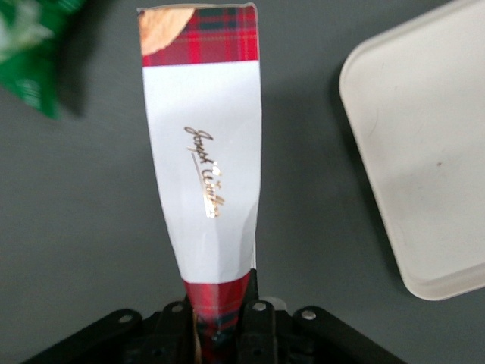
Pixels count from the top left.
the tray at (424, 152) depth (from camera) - 0.249 metres
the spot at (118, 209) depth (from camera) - 0.267 metres
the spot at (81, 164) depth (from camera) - 0.256 metres
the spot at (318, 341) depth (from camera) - 0.097 metres
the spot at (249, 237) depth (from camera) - 0.099 metres
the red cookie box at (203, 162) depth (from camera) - 0.090 metres
